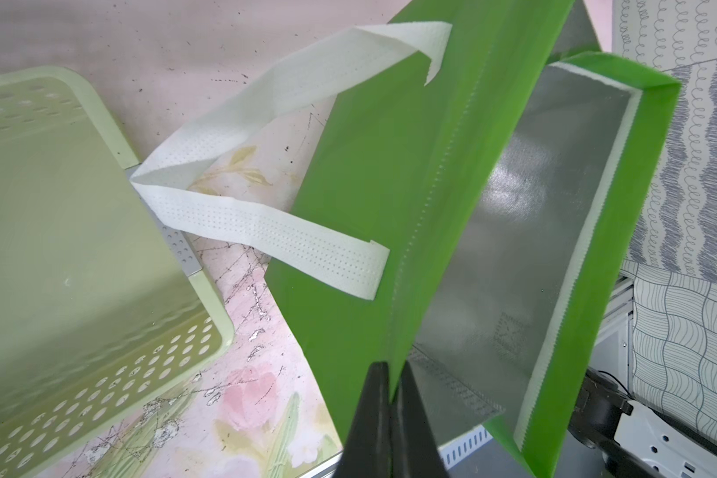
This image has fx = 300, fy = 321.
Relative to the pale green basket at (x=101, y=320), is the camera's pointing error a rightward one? yes
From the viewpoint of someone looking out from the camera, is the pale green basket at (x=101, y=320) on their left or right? left
